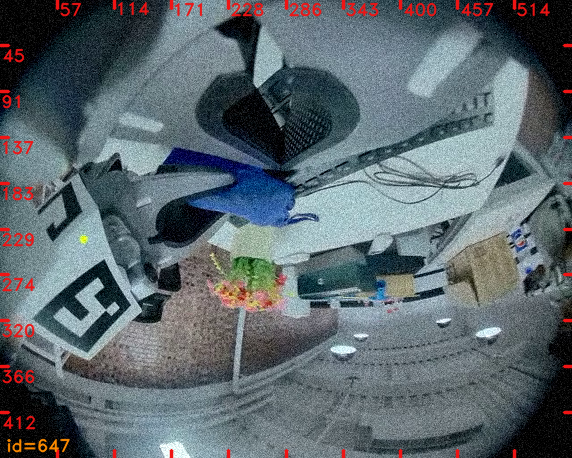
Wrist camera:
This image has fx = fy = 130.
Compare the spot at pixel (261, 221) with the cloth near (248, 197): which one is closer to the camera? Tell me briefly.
The cloth near (248, 197), I think.
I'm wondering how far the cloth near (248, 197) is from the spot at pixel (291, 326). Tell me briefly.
~365.2cm
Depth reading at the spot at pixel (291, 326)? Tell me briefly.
Depth: 289.9cm.
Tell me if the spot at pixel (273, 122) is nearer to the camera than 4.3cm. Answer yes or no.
No
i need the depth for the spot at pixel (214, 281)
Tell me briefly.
Approximately 183.6cm.
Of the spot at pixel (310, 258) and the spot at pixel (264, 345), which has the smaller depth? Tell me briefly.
The spot at pixel (310, 258) sits closer.
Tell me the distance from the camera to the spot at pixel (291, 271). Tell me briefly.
Its depth is about 60.2cm.
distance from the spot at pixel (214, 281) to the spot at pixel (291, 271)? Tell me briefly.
Straight line: 173.6cm.
